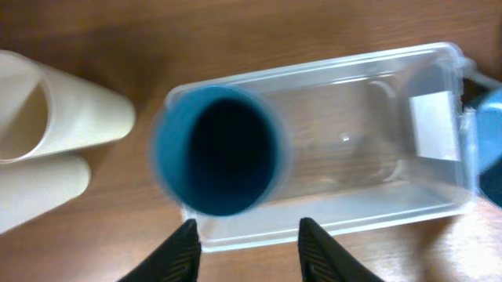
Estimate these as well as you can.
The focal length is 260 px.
The container near x=384, y=173 lies to the gripper's right.
From where the picture was taken, the container near x=384, y=173 is about fifteen inches away.
